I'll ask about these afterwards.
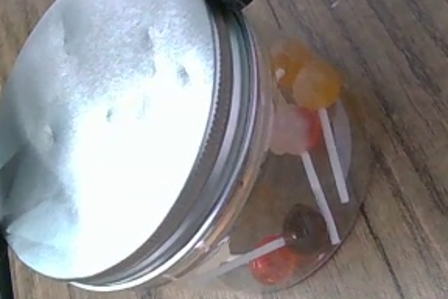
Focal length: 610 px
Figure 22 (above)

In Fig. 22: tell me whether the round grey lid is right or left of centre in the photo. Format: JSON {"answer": "left"}
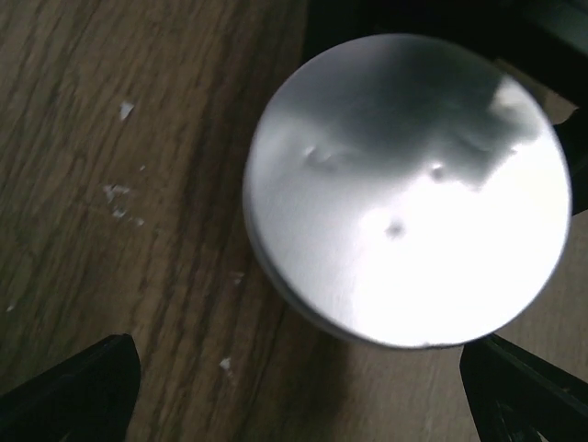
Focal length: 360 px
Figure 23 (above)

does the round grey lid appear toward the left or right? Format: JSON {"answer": "right"}
